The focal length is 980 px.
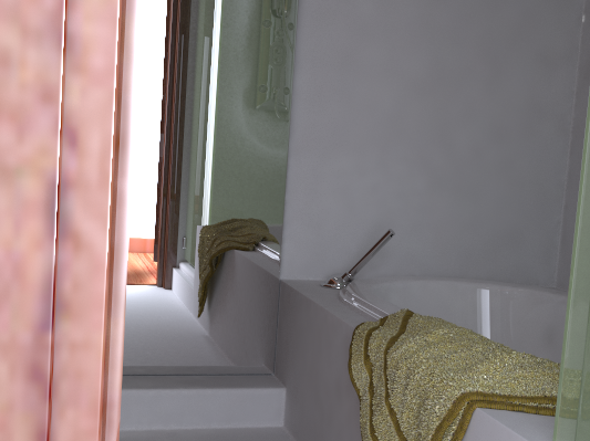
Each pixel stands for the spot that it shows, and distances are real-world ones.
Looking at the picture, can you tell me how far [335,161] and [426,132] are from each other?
0.34 m

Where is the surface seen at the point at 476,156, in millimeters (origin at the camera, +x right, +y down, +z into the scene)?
(638, -226, 3422)

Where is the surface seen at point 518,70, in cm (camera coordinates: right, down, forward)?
(79, -53, 343)

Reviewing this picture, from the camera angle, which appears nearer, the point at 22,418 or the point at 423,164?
the point at 22,418

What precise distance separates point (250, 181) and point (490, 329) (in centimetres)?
94

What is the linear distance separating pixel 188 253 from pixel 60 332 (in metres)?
2.73

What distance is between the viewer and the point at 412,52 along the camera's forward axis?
3323 millimetres

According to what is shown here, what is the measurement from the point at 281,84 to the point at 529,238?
42.0 inches

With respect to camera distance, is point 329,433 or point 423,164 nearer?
point 329,433

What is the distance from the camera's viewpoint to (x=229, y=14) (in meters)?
3.14

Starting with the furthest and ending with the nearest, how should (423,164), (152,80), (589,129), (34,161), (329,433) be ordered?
(423,164), (152,80), (329,433), (589,129), (34,161)

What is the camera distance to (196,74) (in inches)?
123

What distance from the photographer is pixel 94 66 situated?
0.45 metres

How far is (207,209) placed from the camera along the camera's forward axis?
3.18 meters

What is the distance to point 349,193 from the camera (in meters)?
3.32

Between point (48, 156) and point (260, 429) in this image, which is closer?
point (48, 156)

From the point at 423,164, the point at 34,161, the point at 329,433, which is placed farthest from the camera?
the point at 423,164

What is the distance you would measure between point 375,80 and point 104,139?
2903mm

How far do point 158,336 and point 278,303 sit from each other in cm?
40

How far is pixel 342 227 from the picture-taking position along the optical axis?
3324 mm

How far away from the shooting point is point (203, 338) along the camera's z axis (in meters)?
3.22

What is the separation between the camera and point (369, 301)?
274 cm

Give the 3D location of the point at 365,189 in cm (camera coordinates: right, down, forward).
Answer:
(24, -10, 333)
